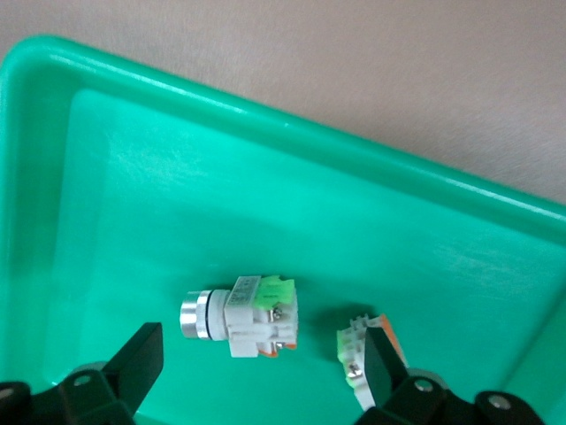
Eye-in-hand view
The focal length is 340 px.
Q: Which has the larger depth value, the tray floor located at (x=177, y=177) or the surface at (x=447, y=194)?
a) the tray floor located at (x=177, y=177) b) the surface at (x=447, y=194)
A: a
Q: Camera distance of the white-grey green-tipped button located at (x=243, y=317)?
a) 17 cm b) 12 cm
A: a
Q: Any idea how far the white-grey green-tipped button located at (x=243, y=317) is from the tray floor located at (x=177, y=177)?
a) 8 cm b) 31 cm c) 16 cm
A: a
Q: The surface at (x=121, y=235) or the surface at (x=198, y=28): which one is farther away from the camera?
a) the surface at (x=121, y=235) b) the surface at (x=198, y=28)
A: a
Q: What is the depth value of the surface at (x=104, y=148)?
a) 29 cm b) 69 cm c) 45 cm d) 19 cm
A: d
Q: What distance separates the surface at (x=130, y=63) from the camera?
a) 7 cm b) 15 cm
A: b
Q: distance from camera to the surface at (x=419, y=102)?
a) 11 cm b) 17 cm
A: b
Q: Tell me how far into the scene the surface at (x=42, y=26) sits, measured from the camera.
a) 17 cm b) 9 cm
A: a
